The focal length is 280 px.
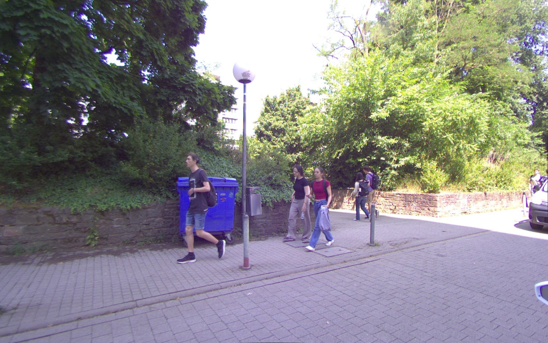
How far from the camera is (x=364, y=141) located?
12493 mm

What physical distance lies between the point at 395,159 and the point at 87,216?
11.9m

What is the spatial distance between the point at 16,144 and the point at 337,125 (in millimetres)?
11822

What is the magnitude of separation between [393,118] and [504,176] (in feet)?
21.4

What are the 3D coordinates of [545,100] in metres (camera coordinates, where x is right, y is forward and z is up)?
(25.24, 26.32, 6.59)

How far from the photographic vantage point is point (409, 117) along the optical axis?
12.5 m

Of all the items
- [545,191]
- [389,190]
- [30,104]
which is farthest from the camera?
[389,190]

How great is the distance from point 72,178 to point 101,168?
0.61 meters

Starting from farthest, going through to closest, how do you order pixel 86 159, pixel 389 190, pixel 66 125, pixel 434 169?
pixel 389 190
pixel 434 169
pixel 86 159
pixel 66 125

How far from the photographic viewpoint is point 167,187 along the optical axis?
21.7ft

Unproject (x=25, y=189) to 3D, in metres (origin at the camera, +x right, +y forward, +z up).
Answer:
(-5.03, 5.64, -0.30)

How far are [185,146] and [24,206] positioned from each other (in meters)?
3.03

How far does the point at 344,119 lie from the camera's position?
46.3ft

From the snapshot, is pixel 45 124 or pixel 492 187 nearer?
pixel 45 124

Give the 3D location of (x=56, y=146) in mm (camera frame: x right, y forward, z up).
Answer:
(-4370, 5602, 514)

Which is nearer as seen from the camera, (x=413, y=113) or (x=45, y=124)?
(x=45, y=124)

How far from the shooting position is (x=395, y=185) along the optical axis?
11.9 metres

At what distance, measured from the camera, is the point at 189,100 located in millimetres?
7264

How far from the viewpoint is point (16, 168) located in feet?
16.9

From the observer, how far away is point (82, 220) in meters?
5.45

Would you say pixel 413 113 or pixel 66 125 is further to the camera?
pixel 413 113

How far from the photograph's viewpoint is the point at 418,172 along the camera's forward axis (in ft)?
39.7

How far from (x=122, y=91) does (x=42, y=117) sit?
68.3 inches
